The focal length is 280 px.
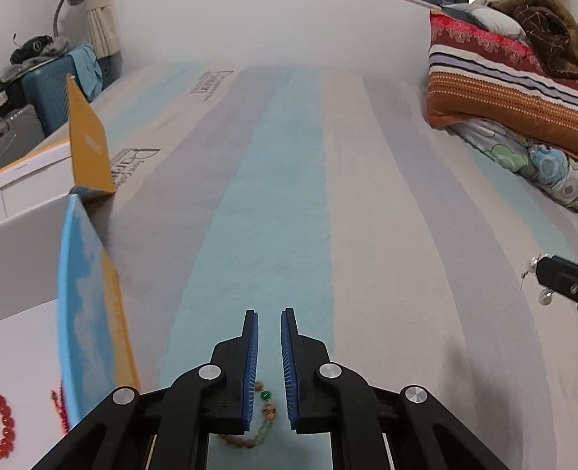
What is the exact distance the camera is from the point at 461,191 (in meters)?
0.471

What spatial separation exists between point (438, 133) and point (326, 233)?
0.616 meters

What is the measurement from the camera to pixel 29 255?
18.5 centimetres

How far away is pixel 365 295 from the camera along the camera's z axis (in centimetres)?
27.6

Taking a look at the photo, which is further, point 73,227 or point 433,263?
point 433,263

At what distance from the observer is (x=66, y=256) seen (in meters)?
0.139

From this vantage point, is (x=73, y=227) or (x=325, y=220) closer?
(x=73, y=227)

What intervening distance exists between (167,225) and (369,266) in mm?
254

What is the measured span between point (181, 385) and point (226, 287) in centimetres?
21.0

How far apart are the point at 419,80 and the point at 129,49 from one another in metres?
1.282

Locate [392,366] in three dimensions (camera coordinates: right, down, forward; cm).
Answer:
(9.7, 11.8, 22.2)

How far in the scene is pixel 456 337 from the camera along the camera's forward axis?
0.242 metres

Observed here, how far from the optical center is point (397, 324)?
0.831 ft

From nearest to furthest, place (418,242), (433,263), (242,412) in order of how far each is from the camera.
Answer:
(242,412), (433,263), (418,242)

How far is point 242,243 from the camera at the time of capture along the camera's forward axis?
1.040ft

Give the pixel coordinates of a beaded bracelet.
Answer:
(267, 412)

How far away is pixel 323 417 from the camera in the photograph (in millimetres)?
59

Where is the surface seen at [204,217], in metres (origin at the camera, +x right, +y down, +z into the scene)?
(-0.110, -0.024, 0.350)
